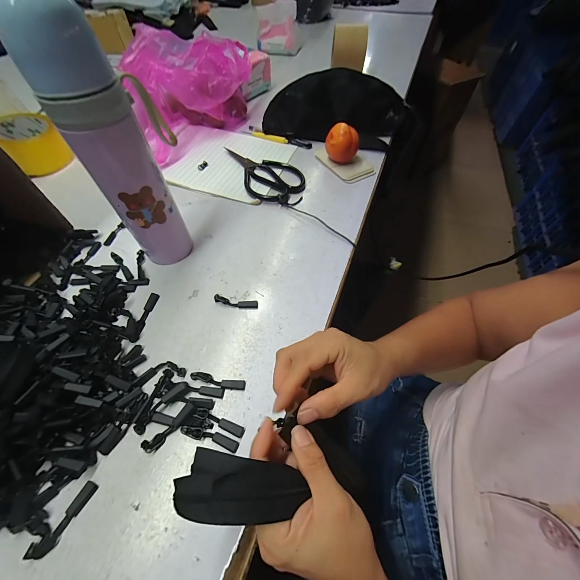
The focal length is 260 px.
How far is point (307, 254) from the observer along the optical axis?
0.363 metres

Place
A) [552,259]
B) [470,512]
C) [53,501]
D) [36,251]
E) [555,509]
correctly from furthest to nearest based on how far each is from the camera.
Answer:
[552,259] > [36,251] > [53,501] > [470,512] > [555,509]

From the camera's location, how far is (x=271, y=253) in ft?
1.203

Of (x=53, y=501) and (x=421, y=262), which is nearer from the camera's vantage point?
(x=53, y=501)

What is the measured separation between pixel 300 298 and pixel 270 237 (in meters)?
0.113

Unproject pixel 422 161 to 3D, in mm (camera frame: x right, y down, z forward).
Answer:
(832, -811, 1641)

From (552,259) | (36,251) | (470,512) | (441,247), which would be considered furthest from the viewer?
(441,247)

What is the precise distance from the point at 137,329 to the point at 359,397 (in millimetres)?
252

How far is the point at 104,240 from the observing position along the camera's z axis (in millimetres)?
381

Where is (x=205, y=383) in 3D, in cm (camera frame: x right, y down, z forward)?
(-8.7, 9.6, 26.9)

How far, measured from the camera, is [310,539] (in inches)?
6.34

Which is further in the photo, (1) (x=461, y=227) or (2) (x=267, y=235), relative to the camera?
(1) (x=461, y=227)

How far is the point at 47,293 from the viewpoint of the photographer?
322 mm

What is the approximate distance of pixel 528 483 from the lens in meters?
0.175

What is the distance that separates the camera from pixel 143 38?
424mm

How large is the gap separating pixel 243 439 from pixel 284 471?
74mm

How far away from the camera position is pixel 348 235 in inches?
14.91

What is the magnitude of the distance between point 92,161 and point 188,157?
0.283 m

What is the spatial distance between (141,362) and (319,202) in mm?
334

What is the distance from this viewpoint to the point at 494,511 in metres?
0.174

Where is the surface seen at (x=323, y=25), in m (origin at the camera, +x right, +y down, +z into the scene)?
(0.131, -1.026, 1.010)

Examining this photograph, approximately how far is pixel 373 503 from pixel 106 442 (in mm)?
279

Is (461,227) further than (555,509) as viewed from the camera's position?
Yes
